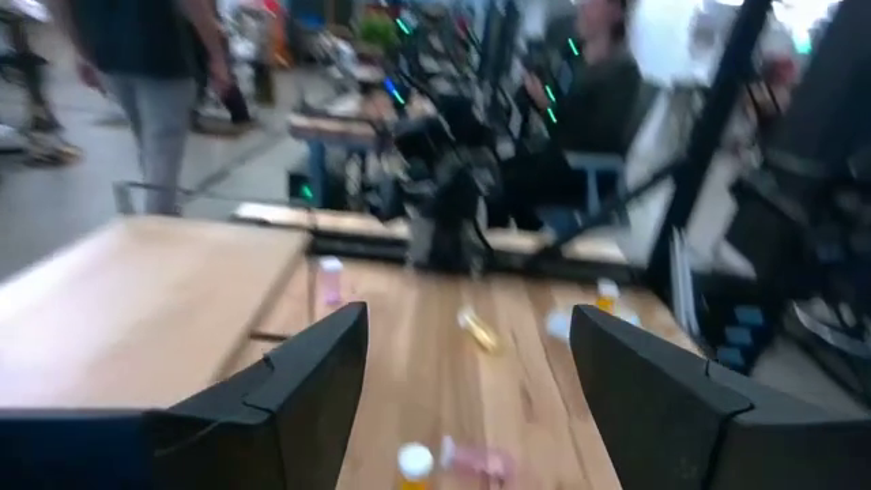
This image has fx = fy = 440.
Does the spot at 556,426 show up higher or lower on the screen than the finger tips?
lower
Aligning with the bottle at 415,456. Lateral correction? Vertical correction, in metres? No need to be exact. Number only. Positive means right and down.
-0.03, +0.21
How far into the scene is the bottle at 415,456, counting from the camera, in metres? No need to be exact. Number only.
0.34
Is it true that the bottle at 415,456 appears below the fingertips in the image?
yes
